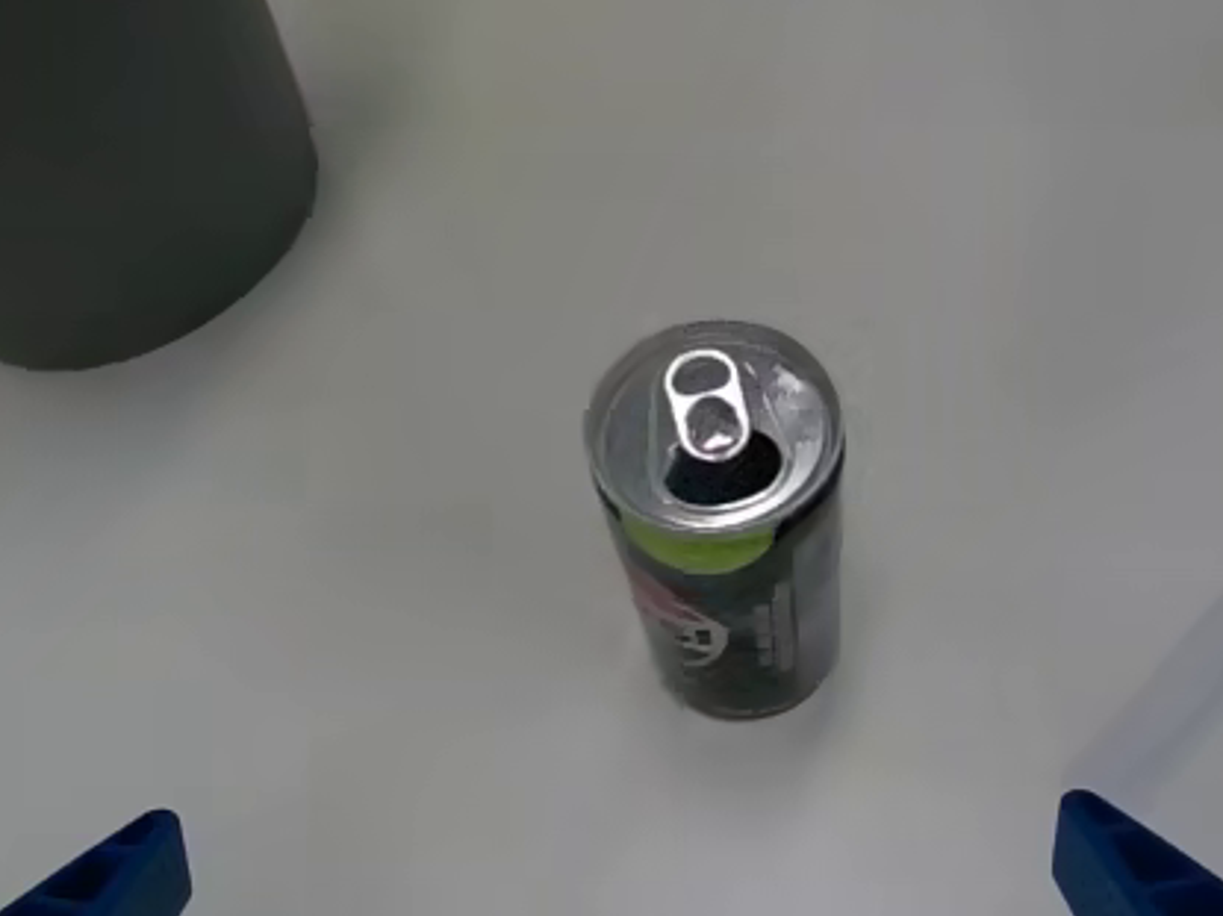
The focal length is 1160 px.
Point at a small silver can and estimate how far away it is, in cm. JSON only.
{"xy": [717, 522], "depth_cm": 22.2}
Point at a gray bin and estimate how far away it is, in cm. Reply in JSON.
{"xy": [75, 60], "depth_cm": 32.1}
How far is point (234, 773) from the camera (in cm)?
32.1
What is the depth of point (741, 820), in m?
0.30
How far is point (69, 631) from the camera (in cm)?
35.2
